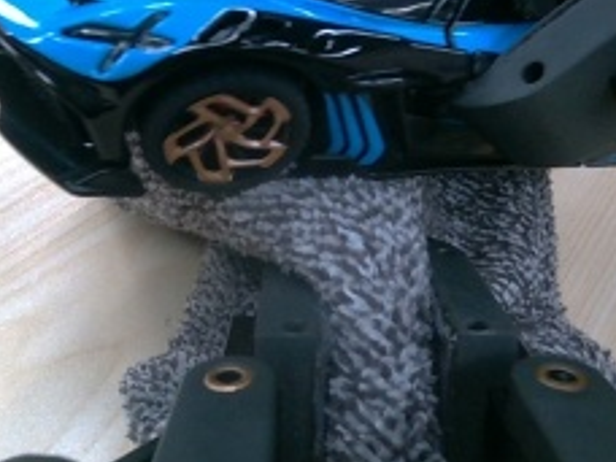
<question>Of the two, the point at (452, 74) and the point at (579, 301), which is closest to the camera?
(a) the point at (452, 74)
(b) the point at (579, 301)</question>
<answer>(a) the point at (452, 74)</answer>
<question>Of the two, the point at (582, 290) and the speckled grey cloth at pixel (368, 276), which is closest to the camera?
(a) the point at (582, 290)
(b) the speckled grey cloth at pixel (368, 276)</question>
<answer>(b) the speckled grey cloth at pixel (368, 276)</answer>
<question>Of the two, the point at (401, 347) and the point at (406, 117), which is closest to the camera?
(a) the point at (406, 117)
(b) the point at (401, 347)</question>
<answer>(b) the point at (401, 347)</answer>
<question>Could you estimate how far the point at (530, 31) is from the camera?
(a) 3.3 inches
(b) 5.8 inches
(c) 10.2 inches</question>
<answer>(a) 3.3 inches</answer>
<question>Checking: how far is the point at (139, 90) from my camera right now?
(a) 0.8 inches
(b) 3.2 inches
(c) 1.6 inches
(d) 6.2 inches</question>
<answer>(b) 3.2 inches</answer>
